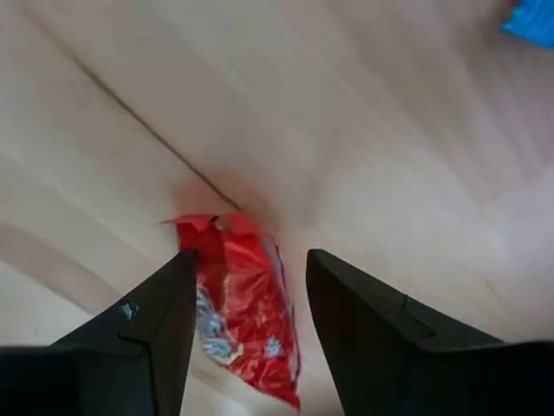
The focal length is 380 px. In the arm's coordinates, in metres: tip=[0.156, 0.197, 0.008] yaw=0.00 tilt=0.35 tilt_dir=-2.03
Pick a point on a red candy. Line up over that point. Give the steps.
Red candy: pixel (245, 303)
Where the gripper would land: (261, 270)
Error right in the picture ≈ -0.003 m
Error up in the picture ≈ -0.006 m
Picture right, in the arm's axes = (cos(yaw), sin(yaw)) = (cos(0.00), sin(0.00)) = (1.000, 0.000)
Picture up, in the arm's axes = (-sin(yaw), cos(yaw)) = (0.000, 1.000)
Move = error right * picture right + error up * picture up = -0.003 * (1.000, 0.000) + (-0.006) * (0.000, 1.000) = (-0.003, -0.006) m
New position = tip + move = (0.156, 0.197) + (-0.003, -0.006) = (0.153, 0.191) m
Length of the move = sqrt((-0.003)^2 + (-0.006)^2) = 0.007 m
Lined up before the move (within 0.02 m)? 0.007 < 0.02, so yes
